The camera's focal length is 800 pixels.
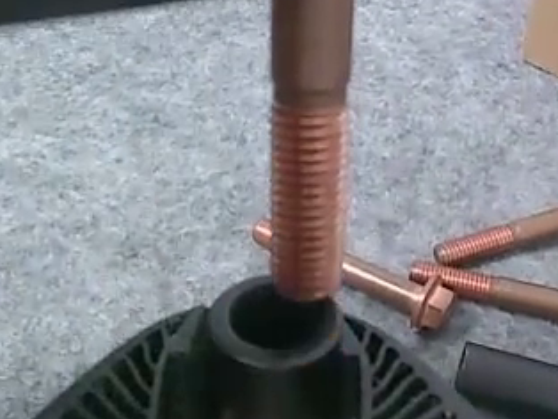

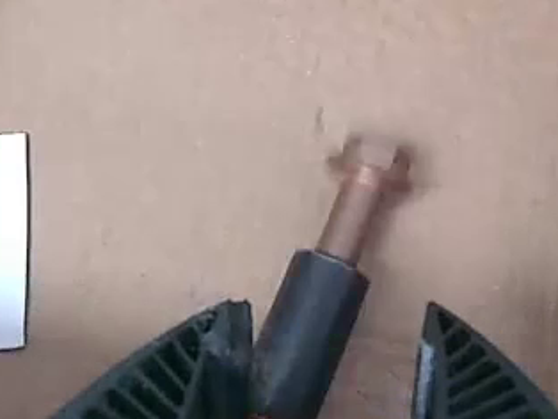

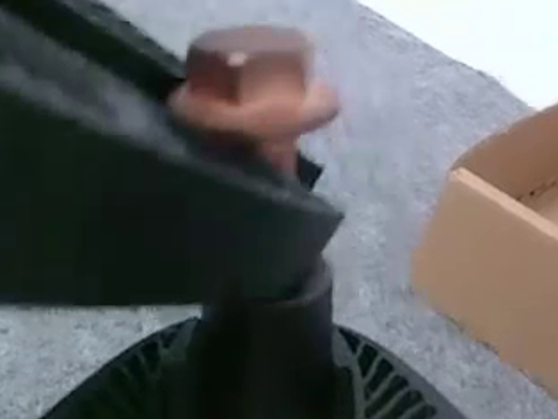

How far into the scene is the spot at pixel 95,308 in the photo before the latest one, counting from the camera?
The range from the camera to the spot at pixel 95,308 in the photo before the latest one is 181 mm.
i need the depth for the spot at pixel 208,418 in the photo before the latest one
The picture puts the spot at pixel 208,418 in the photo before the latest one at a depth of 119 mm.
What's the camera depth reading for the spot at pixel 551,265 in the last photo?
The spot at pixel 551,265 in the last photo has a depth from the camera of 305 mm.
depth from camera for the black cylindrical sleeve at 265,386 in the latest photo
Seen from the camera, the black cylindrical sleeve at 265,386 in the latest photo lies at a depth of 117 mm.
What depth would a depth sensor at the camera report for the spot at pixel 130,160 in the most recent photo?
The distance from the camera to the spot at pixel 130,160 in the most recent photo is 71 mm.
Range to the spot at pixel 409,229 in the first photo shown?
The picture puts the spot at pixel 409,229 in the first photo shown at a depth of 289 mm.
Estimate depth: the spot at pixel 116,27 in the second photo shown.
The distance between the camera and the spot at pixel 116,27 in the second photo shown comes out to 203 mm.
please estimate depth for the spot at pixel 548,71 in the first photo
Relative to the camera, the spot at pixel 548,71 in the first photo sits at a depth of 334 mm.
